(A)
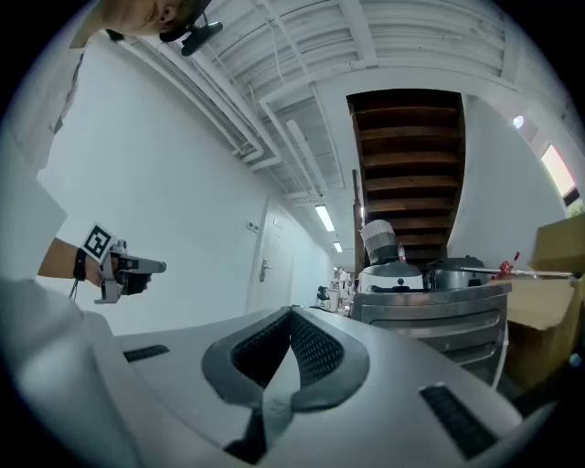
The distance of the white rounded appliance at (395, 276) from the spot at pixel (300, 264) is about 225 centimeters.
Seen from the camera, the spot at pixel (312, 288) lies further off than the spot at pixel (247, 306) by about 208 centimeters.
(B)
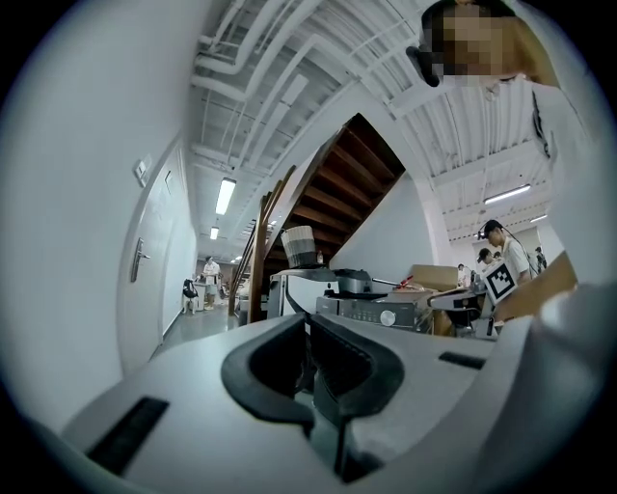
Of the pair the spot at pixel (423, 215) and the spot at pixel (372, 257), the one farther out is the spot at pixel (372, 257).
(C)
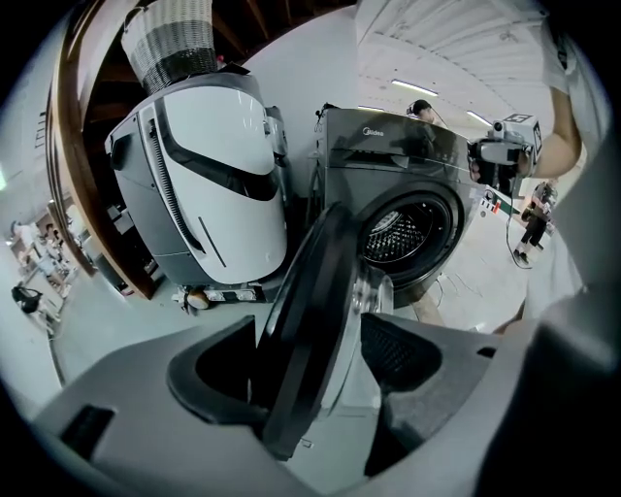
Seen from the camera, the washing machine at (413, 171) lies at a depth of 30 centimeters.
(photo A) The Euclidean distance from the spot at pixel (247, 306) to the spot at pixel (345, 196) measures 253 centimeters.
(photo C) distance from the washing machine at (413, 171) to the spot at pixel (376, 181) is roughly 10 centimeters
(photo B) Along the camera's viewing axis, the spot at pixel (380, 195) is 209 centimeters out.
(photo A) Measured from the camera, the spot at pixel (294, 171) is 213 centimeters away.
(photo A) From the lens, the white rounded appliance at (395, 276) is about 92 centimeters away.
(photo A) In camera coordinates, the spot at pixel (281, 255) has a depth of 239 centimeters.
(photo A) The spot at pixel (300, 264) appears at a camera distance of 306 centimeters.
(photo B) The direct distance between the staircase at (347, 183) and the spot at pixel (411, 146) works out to 91 centimeters.
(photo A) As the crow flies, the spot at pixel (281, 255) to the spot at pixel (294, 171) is 145 centimeters.
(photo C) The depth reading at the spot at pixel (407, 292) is 64 centimeters.
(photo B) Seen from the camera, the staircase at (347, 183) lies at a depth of 181 centimeters.
